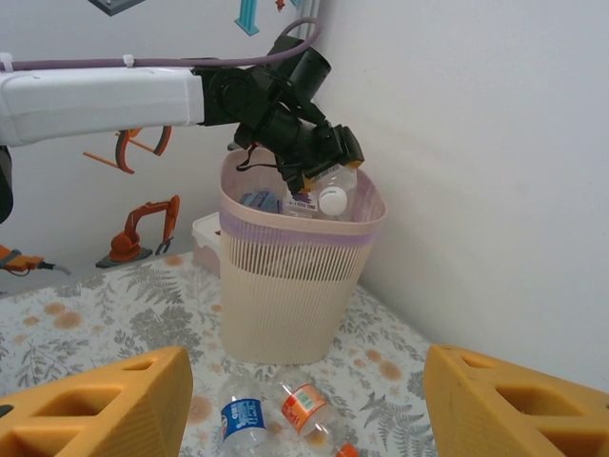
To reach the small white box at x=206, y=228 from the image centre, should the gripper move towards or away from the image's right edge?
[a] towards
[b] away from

b

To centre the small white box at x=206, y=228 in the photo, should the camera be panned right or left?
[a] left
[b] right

a

